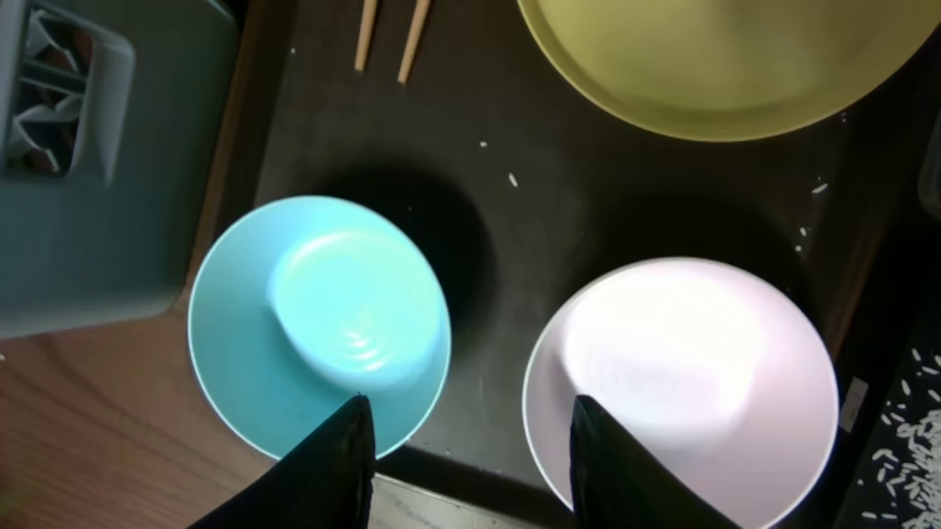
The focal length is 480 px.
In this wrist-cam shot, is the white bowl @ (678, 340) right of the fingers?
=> yes
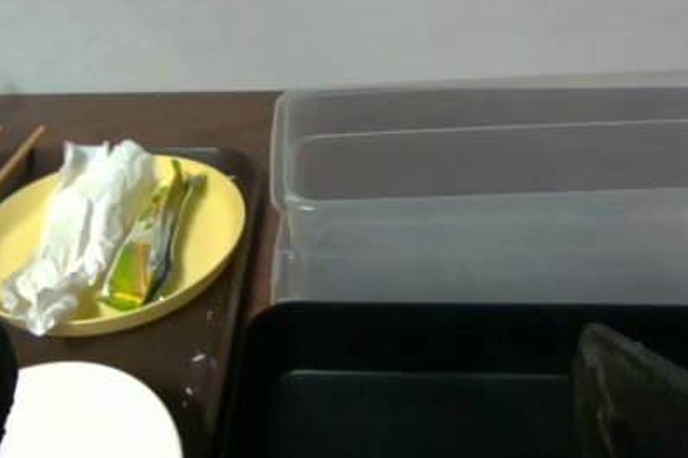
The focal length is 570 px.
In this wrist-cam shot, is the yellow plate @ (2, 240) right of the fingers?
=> no
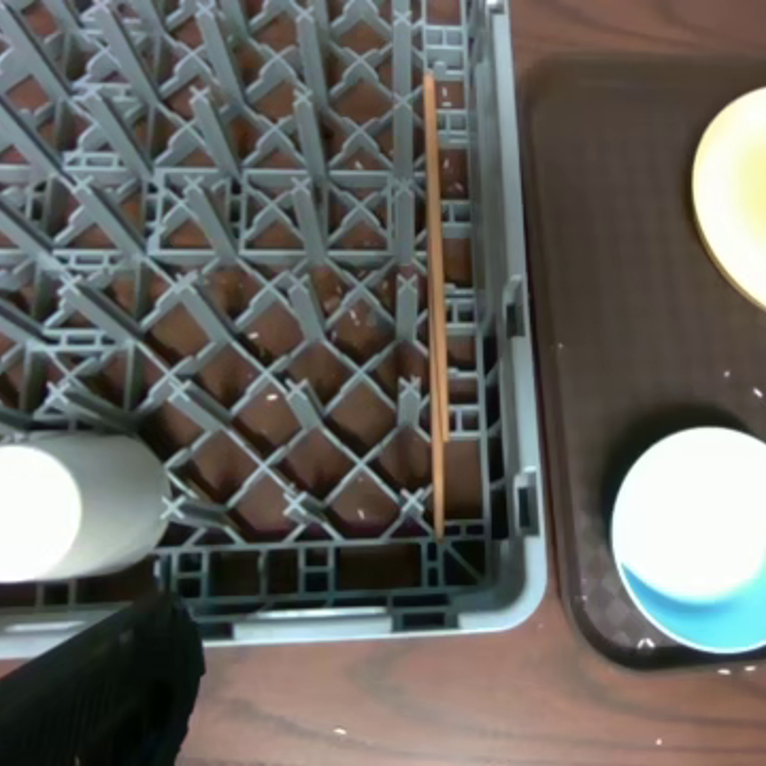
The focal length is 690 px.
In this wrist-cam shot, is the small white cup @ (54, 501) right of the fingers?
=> no
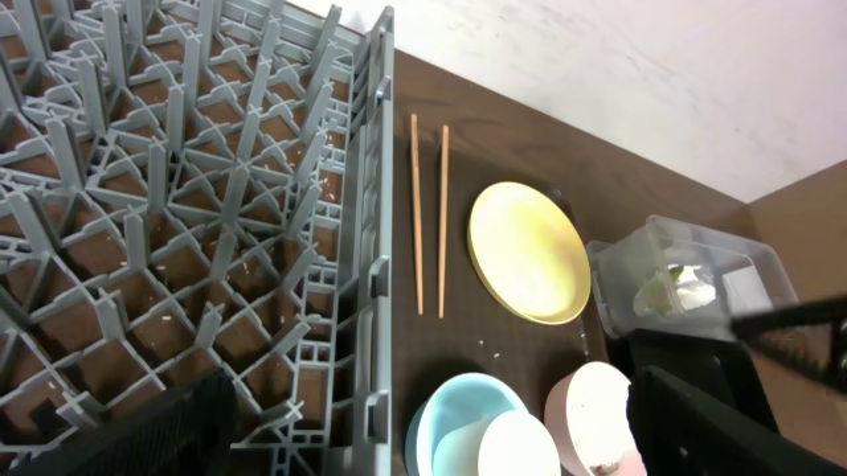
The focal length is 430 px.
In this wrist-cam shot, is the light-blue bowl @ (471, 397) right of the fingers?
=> yes
